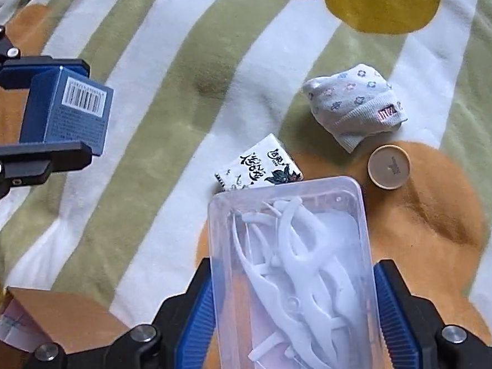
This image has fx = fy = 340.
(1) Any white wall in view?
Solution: No
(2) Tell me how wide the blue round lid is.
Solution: Not in view
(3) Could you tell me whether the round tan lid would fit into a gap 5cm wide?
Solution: Yes
